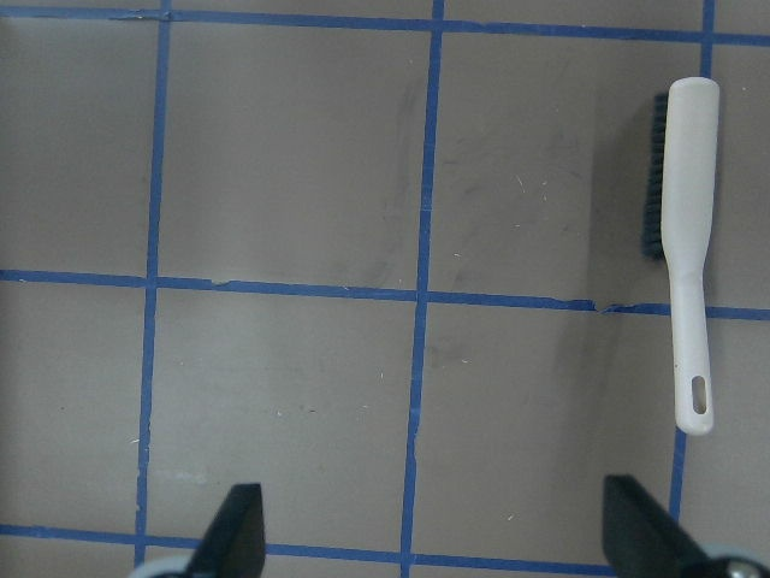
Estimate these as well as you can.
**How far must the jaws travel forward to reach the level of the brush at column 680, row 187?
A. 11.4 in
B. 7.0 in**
A

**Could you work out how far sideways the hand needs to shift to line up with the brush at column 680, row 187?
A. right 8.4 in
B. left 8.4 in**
A

